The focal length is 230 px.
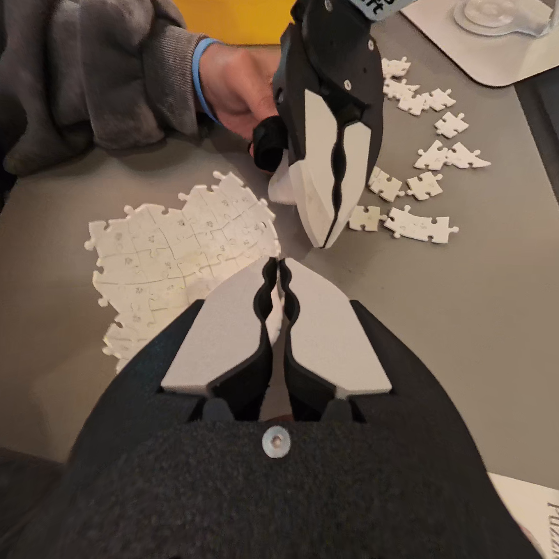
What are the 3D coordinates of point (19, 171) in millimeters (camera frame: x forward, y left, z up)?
(264, 293, 121)

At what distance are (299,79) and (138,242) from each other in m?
0.147

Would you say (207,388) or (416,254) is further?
(416,254)

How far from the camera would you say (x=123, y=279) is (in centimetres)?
16.5

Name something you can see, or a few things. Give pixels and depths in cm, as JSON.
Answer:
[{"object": "grey table", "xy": [423, 332], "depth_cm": 19.7}, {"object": "white mat", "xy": [484, 51], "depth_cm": 29.6}, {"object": "puzzle ball", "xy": [169, 251], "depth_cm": 18.0}]

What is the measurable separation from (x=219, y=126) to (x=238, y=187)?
17.6cm

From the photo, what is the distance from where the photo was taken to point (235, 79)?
0.598 ft

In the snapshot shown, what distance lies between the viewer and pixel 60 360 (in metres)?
0.204

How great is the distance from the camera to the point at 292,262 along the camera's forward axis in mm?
120

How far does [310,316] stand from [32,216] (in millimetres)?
334

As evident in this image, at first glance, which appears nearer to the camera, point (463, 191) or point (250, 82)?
point (250, 82)

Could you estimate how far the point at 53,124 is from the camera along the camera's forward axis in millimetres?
250

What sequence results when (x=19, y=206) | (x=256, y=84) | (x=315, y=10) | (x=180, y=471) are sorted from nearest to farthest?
(x=180, y=471) → (x=315, y=10) → (x=256, y=84) → (x=19, y=206)

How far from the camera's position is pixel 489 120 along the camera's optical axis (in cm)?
26.6

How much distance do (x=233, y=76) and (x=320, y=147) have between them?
4.06 inches

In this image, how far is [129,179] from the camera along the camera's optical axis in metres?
0.264

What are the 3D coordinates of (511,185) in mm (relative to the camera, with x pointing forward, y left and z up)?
(238, -235, 96)

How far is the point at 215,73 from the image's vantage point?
7.67 inches
